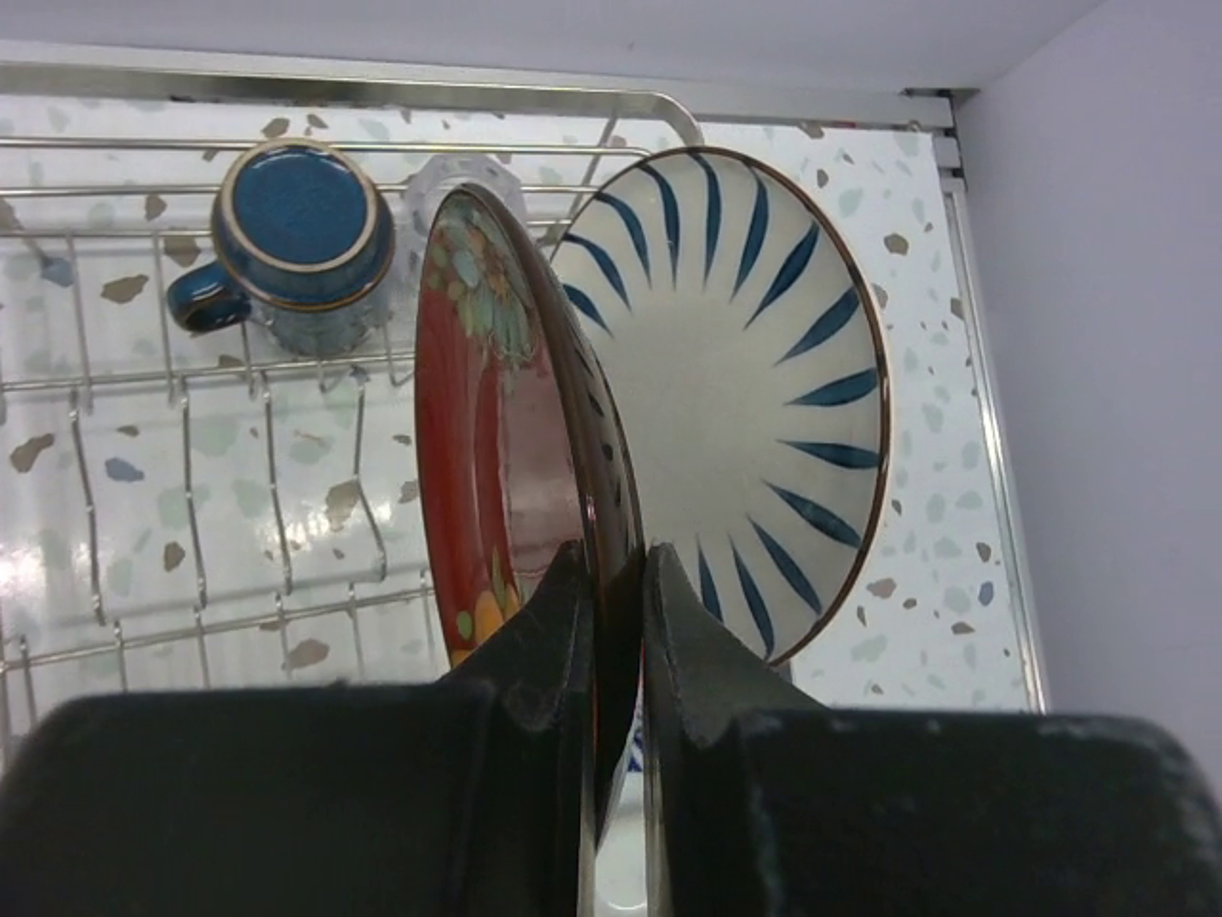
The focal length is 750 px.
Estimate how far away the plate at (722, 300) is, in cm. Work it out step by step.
Physical span ≈ 17.9 cm
Opposite edges: (667, 151), (829, 618)
Apparent span = sqrt((829 - 667)^2 + (618 - 151)^2) = 494 px
Distance from the camera = focal length * physical span / apparent span = 750 * 17.9 / 494 = 27.2 cm
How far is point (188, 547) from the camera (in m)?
0.33
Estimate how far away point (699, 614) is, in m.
0.11
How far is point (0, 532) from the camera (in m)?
0.31
